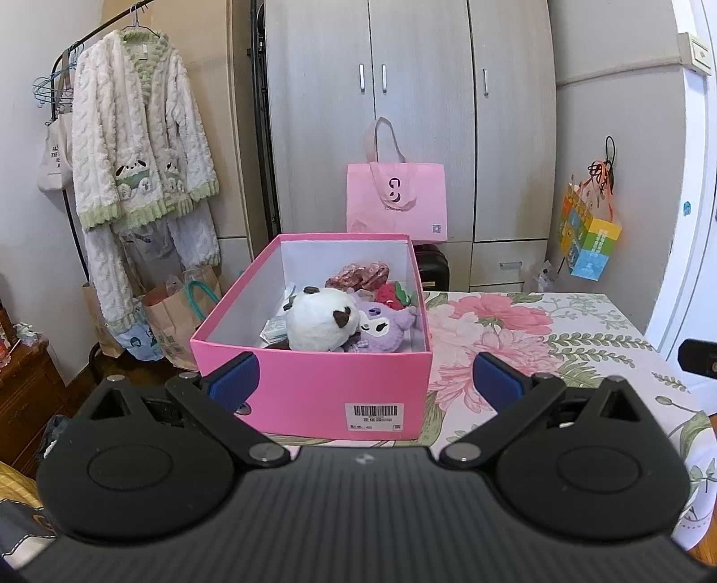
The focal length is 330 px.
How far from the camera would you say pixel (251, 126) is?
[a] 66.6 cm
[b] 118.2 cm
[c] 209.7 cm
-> [b] 118.2 cm
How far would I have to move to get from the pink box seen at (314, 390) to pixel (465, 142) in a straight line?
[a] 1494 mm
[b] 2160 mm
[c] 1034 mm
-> [c] 1034 mm
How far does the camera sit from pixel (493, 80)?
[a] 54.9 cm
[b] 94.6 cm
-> [b] 94.6 cm
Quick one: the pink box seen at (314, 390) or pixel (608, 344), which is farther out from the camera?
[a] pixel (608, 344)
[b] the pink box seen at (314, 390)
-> [a] pixel (608, 344)
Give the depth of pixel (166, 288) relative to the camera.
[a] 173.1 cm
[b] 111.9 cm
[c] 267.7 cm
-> [b] 111.9 cm
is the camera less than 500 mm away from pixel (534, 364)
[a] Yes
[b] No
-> [a] Yes
